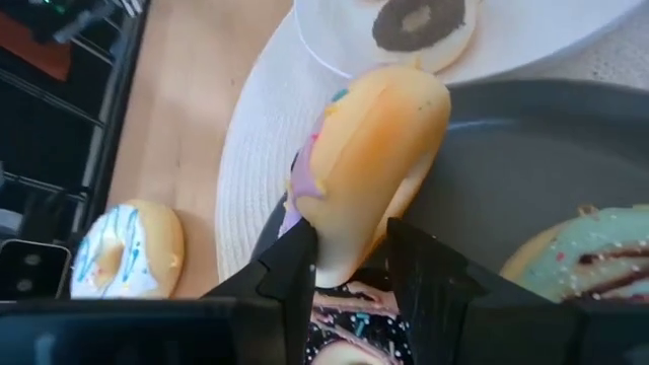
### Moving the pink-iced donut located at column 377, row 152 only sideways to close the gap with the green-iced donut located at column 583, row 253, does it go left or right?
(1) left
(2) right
(2) right

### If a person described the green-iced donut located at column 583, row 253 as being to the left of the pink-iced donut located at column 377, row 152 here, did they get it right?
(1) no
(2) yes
(1) no

